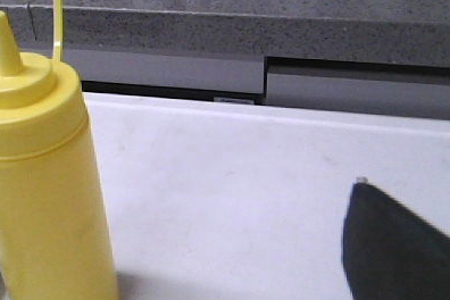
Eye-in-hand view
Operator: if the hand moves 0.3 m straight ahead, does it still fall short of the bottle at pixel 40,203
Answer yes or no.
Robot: No.
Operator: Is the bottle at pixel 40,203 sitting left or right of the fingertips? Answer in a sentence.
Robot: To bring the tool in line with the bottle at pixel 40,203, nudge it left.
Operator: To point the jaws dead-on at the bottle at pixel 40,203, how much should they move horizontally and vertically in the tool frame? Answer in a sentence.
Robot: To line the gripper up with the bottle at pixel 40,203 in its own frame, it should move 0.059 m to the left and 0.080 m down.
